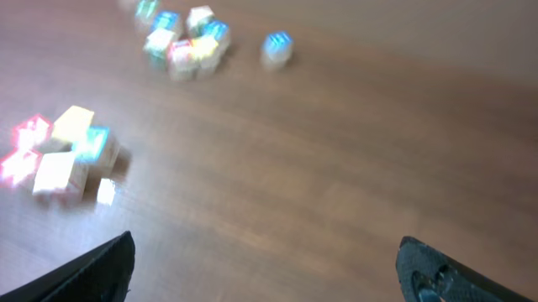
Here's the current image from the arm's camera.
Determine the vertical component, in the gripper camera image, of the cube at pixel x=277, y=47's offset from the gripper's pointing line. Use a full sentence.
Measured in the wrist cam image, the cube at pixel x=277, y=47's vertical distance from the end effector's aim line is 4.4 centimeters up.
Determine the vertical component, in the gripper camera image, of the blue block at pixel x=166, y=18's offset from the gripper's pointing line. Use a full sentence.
Measured in the wrist cam image, the blue block at pixel x=166, y=18's vertical distance from the end effector's aim line is 8.4 centimeters up.
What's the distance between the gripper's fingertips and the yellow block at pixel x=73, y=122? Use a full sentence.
The gap between the jaw tips and the yellow block at pixel x=73, y=122 is about 27.7 centimeters.
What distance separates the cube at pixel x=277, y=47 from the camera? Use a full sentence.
The cube at pixel x=277, y=47 lies at roughly 39.2 centimeters from the camera.
